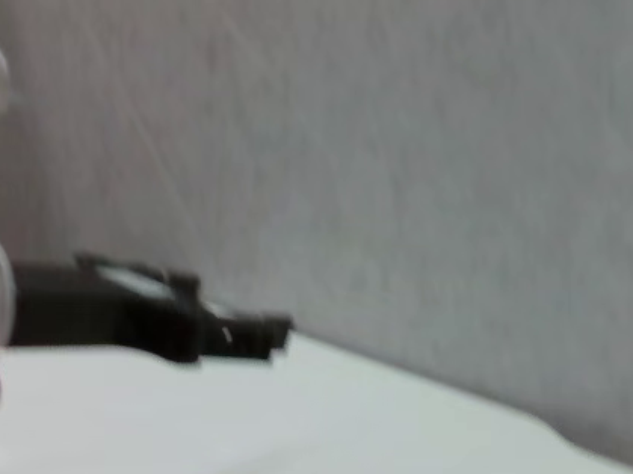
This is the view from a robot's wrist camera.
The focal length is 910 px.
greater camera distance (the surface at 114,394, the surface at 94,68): The surface at 94,68.
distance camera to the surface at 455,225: 720 millimetres.
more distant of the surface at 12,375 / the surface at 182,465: The surface at 12,375.
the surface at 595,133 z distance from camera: 622 millimetres.
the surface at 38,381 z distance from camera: 730 millimetres.
